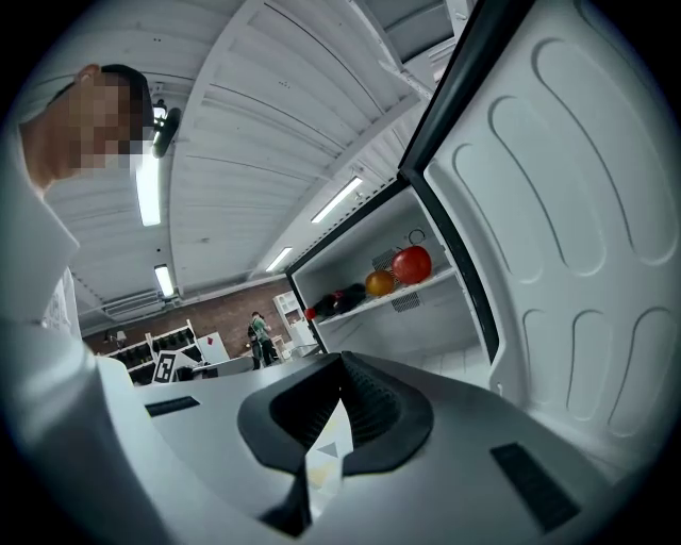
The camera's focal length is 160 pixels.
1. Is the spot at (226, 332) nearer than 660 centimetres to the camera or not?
Yes.
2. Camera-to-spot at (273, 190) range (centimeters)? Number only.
210.6
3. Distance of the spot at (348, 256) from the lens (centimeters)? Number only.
51.7
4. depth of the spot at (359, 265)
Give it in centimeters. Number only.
54.8
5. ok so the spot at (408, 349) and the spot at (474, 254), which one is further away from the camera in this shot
spot at (408, 349)
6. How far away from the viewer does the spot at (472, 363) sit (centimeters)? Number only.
28.7
